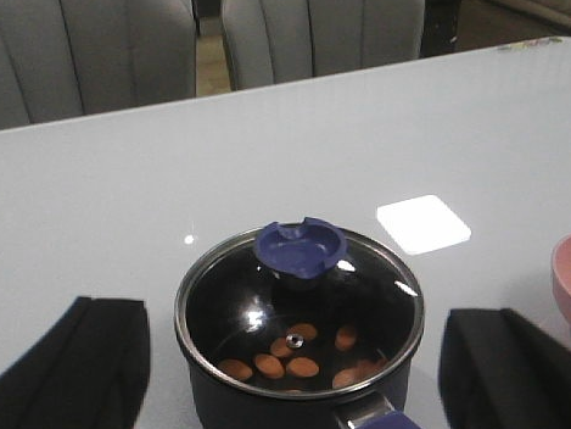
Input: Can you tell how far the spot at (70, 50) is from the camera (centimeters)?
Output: 128cm.
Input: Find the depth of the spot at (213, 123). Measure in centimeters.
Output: 84cm.
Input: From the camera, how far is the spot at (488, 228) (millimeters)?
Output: 624mm.
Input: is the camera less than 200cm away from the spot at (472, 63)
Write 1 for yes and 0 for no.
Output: 1
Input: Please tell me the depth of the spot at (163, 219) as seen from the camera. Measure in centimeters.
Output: 65cm.
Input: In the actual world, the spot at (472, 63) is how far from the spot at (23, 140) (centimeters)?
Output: 71cm.
